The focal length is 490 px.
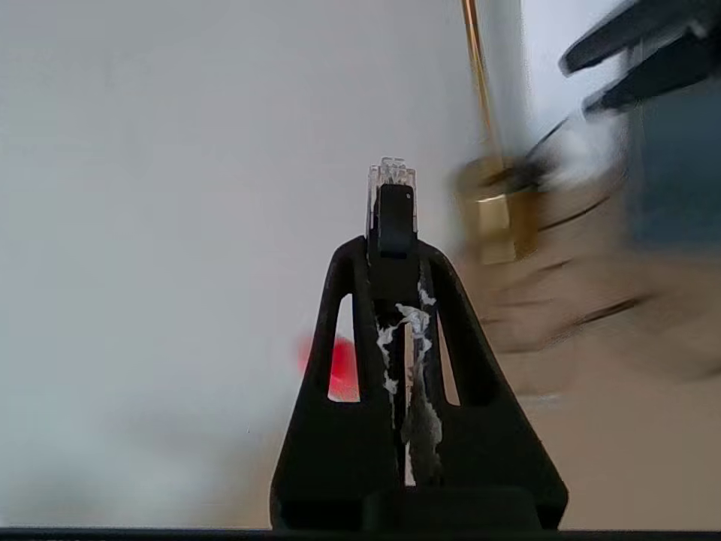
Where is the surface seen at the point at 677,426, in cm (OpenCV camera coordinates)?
(27.5, 13.5, 42.9)

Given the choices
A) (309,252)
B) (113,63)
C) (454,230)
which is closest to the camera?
(113,63)

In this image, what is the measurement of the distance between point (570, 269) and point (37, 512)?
0.60 metres

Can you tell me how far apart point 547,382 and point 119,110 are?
46.1 centimetres

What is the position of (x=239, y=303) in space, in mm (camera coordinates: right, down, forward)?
(-118, 33, 475)

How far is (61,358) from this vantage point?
1.190ft

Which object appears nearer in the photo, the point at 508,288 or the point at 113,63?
the point at 113,63

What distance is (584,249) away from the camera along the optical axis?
644 millimetres

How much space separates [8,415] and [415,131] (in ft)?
1.69

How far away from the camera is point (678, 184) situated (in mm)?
564

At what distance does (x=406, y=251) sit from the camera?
105 millimetres

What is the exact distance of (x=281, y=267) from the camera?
50.6 cm

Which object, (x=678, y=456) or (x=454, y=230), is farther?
(x=454, y=230)

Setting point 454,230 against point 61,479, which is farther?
point 454,230

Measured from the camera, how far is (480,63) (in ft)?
1.91

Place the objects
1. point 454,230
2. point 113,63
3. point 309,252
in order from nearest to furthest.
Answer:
point 113,63, point 309,252, point 454,230

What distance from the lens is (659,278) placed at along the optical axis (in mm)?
568

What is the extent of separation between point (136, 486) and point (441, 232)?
0.49 m

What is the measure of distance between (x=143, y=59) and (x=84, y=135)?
75 millimetres

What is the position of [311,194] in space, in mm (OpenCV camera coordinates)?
(-52, -80, 518)

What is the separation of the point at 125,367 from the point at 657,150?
1.953 feet

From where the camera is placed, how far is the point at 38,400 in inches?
13.98

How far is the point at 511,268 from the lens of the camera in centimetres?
65.4
